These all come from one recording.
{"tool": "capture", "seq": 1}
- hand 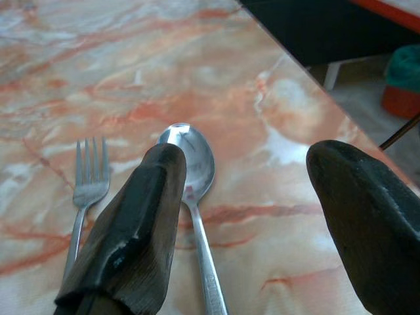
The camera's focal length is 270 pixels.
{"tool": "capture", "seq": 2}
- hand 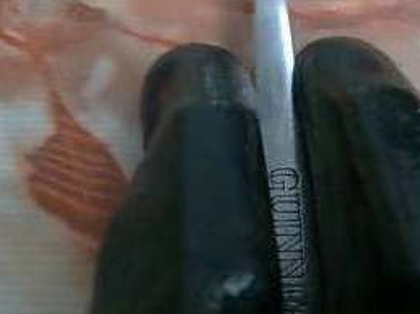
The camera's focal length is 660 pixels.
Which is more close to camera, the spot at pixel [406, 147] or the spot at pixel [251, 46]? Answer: the spot at pixel [406, 147]
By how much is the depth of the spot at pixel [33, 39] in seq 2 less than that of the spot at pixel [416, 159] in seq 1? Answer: 946 millimeters
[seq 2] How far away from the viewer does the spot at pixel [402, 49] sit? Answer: 111 millimeters
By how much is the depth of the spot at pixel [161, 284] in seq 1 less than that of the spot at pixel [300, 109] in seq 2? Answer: 34 millimeters
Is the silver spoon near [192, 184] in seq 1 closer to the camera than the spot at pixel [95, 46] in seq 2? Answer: nope
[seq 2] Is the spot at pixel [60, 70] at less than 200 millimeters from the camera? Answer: yep
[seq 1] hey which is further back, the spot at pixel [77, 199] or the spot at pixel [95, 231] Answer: the spot at pixel [77, 199]
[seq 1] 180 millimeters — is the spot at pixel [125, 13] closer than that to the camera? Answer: nope
